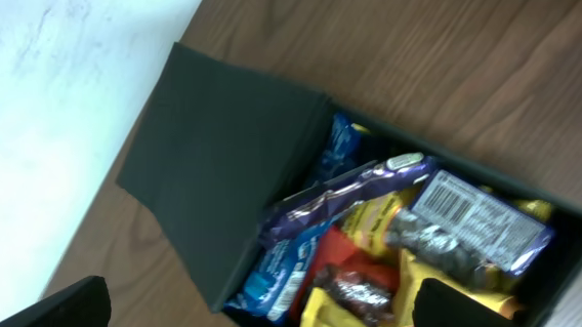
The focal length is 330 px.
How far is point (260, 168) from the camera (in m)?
0.281
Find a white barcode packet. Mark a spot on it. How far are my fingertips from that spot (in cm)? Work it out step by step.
Where the fingertips would meet: at (255, 294), depth ≈ 9.5 cm
White barcode packet: at (494, 229), depth ≈ 21.5 cm
Ahead = object depth - fingertip depth = 21.5 - 9.5 = 12.0 cm
Right of the fingertips ≈ 15.4 cm
Down from the fingertips ≈ 0.0 cm
Straight-line distance = sqrt(ahead^2 + right^2 + down^2) = sqrt(12.0^2 + 15.4^2 + 0.0^2) = 19.5 cm
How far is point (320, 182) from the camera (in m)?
0.262
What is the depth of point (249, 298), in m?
0.267
